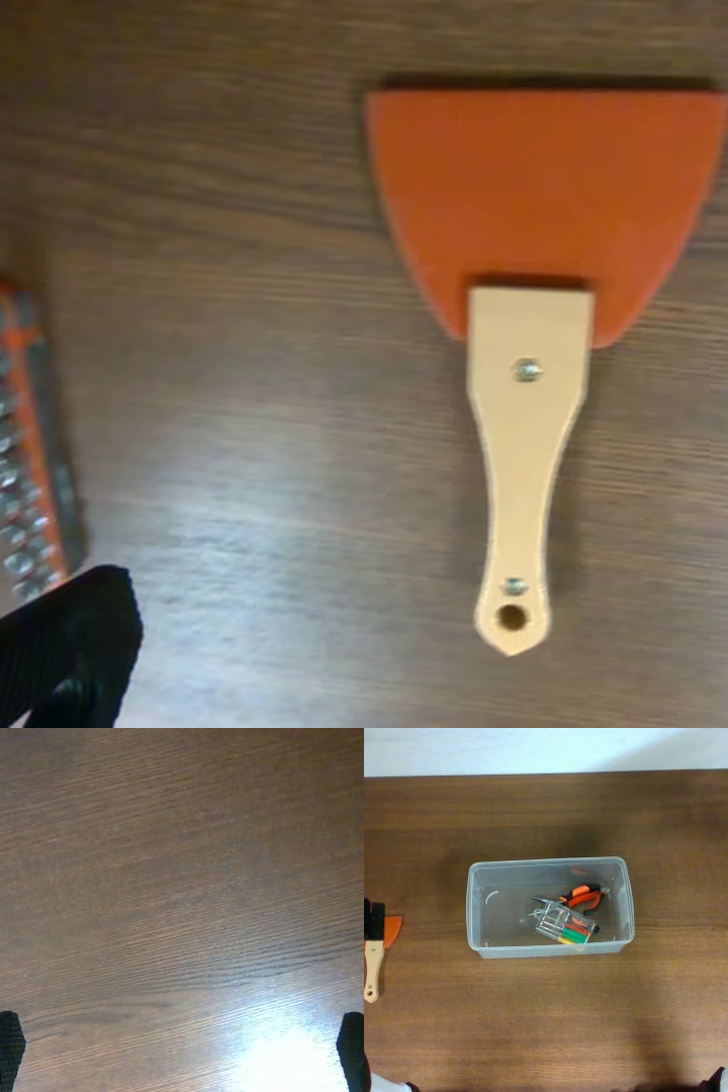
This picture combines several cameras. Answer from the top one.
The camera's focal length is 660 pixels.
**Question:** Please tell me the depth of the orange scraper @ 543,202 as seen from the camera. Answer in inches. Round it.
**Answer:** Approximately 7 inches.

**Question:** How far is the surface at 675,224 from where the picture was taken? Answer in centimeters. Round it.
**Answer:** 17 centimeters.

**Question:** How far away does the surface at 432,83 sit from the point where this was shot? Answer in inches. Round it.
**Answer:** Roughly 7 inches.

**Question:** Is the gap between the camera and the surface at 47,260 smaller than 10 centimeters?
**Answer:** Nope

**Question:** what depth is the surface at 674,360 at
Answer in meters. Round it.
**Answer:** The camera is 0.19 meters from the surface at 674,360.

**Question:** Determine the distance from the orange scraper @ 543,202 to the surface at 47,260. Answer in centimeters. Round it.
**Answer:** Straight line: 17 centimeters.

